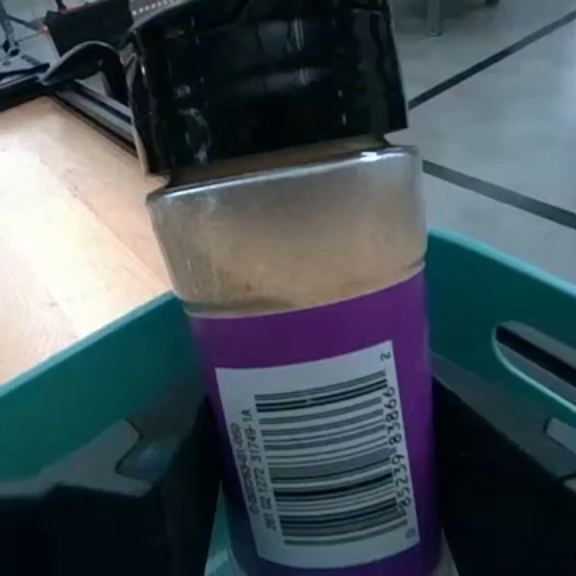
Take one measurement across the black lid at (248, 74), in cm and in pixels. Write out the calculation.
Actual span ≈ 3.9 cm
Opposite edges: (130, 94), (394, 51)
Span in the image = sqrt((394 - 130)^2 + (94 - 51)^2) = 267 px
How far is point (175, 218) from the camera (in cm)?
7.4
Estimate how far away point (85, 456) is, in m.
0.064
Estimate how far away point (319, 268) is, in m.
0.070
